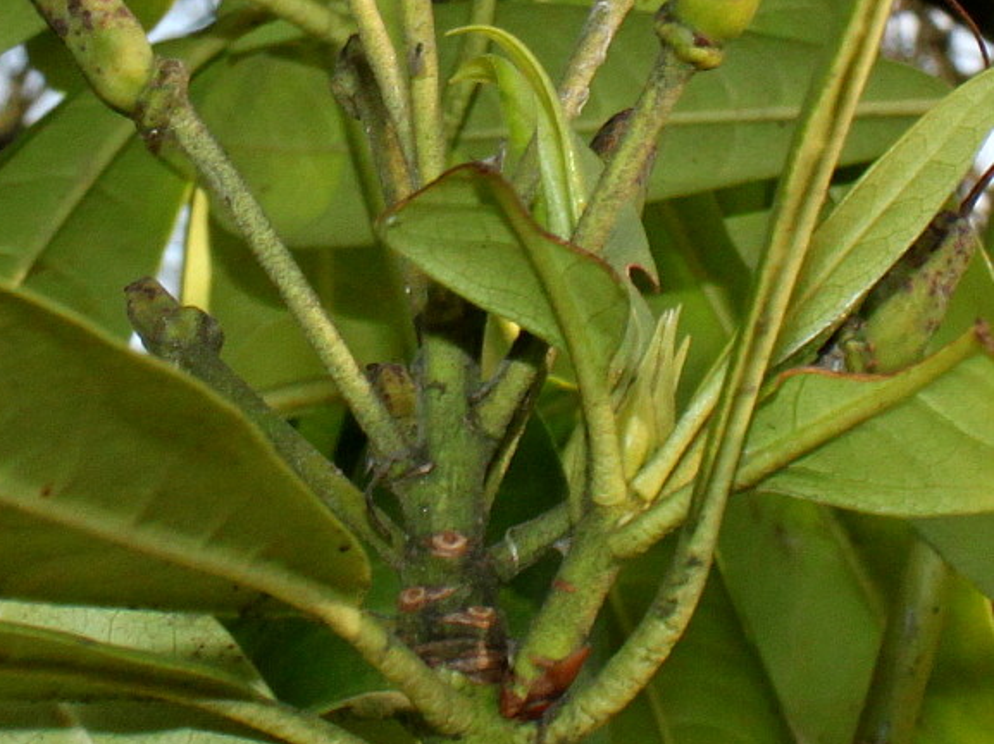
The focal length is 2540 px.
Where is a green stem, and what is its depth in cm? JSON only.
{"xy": [262, 243], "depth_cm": 18.0}
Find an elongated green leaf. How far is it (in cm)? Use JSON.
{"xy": [714, 102], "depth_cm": 24.1}
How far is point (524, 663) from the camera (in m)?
0.174
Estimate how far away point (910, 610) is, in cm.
24.0
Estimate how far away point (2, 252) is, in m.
0.267
